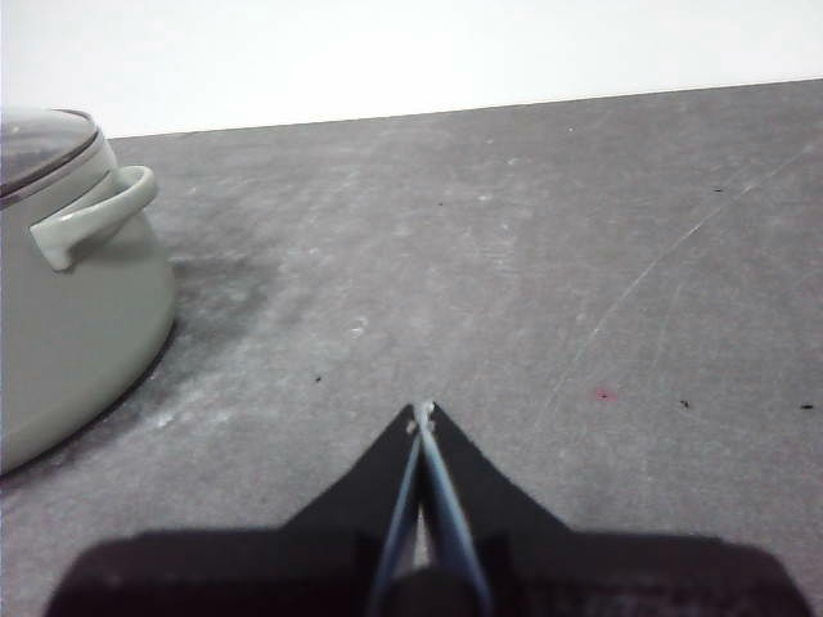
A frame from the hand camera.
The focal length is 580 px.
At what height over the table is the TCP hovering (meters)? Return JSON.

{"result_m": 0.118}

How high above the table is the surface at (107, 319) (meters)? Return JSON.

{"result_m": 0.061}

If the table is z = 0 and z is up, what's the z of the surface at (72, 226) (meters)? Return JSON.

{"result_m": 0.118}

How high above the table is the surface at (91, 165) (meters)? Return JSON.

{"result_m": 0.129}

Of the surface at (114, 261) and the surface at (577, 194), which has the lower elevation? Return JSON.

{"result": "surface at (577, 194)"}

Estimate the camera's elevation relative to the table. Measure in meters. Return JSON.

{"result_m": 0.213}

